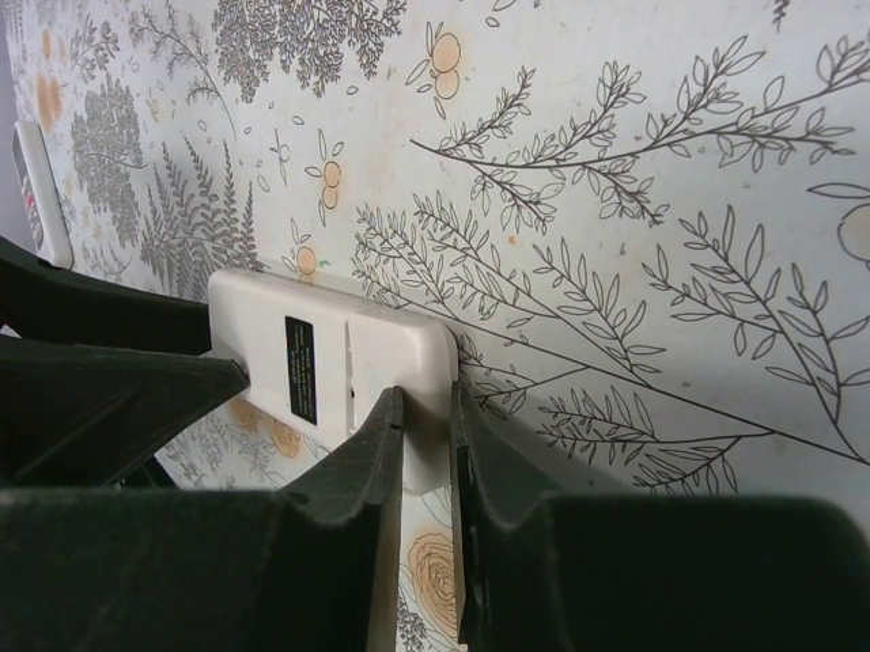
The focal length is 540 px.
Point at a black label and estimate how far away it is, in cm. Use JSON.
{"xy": [301, 332], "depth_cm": 17.9}
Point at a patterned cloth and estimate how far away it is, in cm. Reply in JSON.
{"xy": [627, 207], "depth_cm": 11.4}
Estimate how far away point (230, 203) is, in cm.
24.0
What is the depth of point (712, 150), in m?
0.101
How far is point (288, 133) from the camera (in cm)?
19.8
